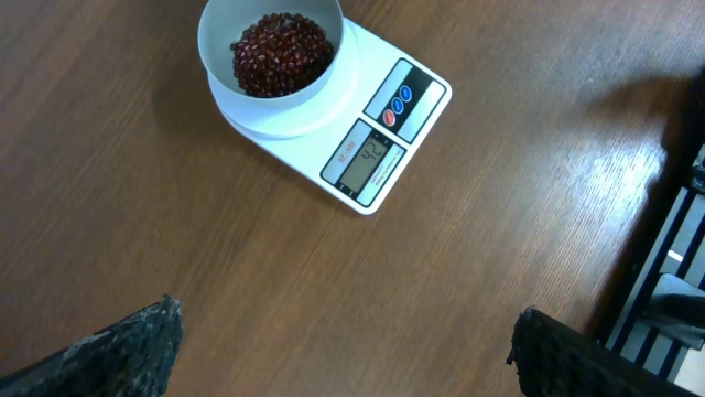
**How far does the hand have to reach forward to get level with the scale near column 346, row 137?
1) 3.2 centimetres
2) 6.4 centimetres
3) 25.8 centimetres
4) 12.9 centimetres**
3)

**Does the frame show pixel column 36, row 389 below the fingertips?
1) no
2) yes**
2)

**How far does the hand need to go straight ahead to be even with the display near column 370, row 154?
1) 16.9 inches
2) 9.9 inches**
2)

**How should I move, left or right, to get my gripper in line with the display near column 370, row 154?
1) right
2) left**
1)

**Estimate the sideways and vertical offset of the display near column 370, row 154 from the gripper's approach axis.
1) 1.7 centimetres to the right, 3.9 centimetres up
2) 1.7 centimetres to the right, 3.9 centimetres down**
2)

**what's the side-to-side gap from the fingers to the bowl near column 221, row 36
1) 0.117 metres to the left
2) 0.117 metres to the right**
1)

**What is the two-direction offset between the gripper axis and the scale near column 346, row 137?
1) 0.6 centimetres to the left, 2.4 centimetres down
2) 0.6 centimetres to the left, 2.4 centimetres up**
1)

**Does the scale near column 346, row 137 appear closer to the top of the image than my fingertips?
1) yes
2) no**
1)

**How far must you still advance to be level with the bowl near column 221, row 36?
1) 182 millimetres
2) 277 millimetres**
2)

